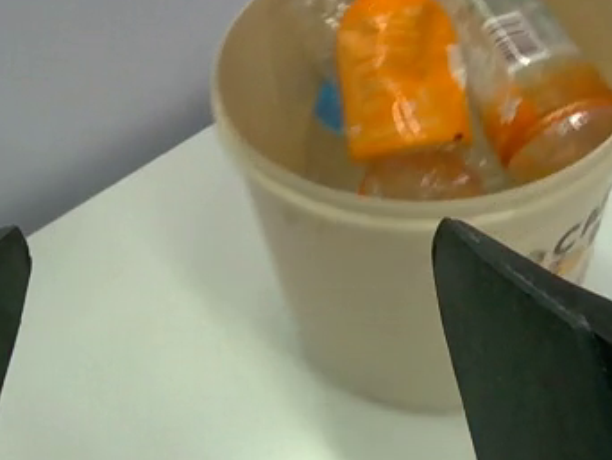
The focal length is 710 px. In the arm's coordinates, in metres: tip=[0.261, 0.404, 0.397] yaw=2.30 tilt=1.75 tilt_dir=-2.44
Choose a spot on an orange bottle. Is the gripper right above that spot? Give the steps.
Orange bottle: at (546, 104)
Going straight down, the gripper lands: below the picture
Offset right in the picture ≈ 0.126 m
Offset up in the picture ≈ 0.168 m
Picture right, in the arm's axes = (cos(yaw), sin(yaw)) = (cos(2.30), sin(2.30)) = (-0.666, 0.746)
Picture up, in the arm's axes = (-sin(yaw), cos(yaw)) = (-0.746, -0.666)
Move = offset right × picture right + offset up × picture up = 0.126 × (-0.666, 0.746) + 0.168 × (-0.746, -0.666) = (-0.209, -0.018) m
Goal = tip + move = (0.261, 0.404) + (-0.209, -0.018) = (0.052, 0.386) m
Length of the move = √((-0.209)² + (-0.018)²) = 0.210 m
Lined up (within 0.02 m)? 0.210 ≥ 0.02, so no
